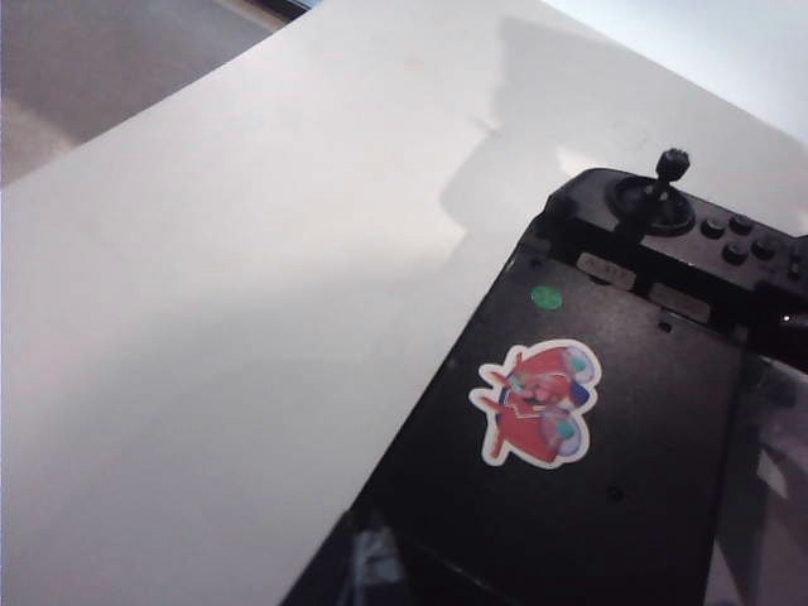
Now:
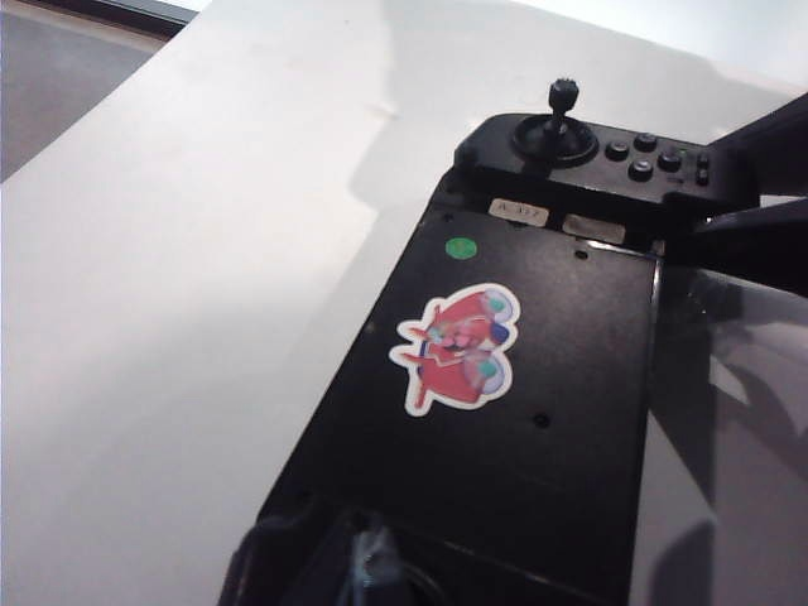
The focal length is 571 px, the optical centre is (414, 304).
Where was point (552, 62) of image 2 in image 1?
[655, 118]
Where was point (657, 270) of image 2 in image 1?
[738, 357]
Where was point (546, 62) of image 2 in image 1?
[649, 116]
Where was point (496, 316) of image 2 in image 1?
[577, 375]
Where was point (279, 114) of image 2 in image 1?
[385, 110]
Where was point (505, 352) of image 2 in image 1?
[584, 415]
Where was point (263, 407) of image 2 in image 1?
[330, 404]
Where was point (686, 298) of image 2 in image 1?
[750, 385]
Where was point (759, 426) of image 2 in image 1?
[800, 530]
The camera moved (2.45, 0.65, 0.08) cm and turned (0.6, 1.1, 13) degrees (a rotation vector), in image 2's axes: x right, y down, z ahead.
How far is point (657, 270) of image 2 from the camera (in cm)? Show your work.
In image 1: (738, 357)
Lens distortion: small
Corrected for the turn = (738, 357) rotated by (-0.6, -1.1, -13) degrees = (728, 290)
Shift in x = 728 - 657 = 71 px
Pixels from centre = 728 - 414 = 314 px
Depth = (focal length · move right - pixels from centre · move ahead) / shift = (571 · 2.45 - 314 · 0.08) / 71 = (1398.95 - 25.12) / 71 = 1373.83 / 71 = 19.3 cm
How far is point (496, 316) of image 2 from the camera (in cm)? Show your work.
In image 1: (577, 375)
Lens distortion: small
Corrected for the turn = (577, 375) rotated by (-0.6, -1.1, -13) degrees = (578, 344)
Shift in x = 578 - 496 = 82 px
Pixels from centre = 578 - 414 = 164 px
Depth = (focal length · move right - pixels from centre · move ahead) / shift = (571 · 2.45 - 164 · 0.08) / 82 = (1398.95 - 13.12) / 82 = 1385.83 / 82 = 16.9 cm
